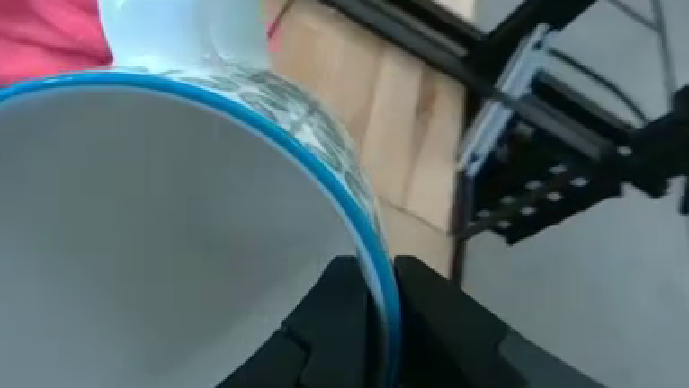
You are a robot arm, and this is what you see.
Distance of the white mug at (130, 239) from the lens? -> about 116 mm
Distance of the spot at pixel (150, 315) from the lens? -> about 121 mm
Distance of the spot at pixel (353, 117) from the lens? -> about 517 mm
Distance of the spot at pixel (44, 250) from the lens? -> about 106 mm
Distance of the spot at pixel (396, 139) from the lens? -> about 533 mm
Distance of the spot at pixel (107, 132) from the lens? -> about 102 mm
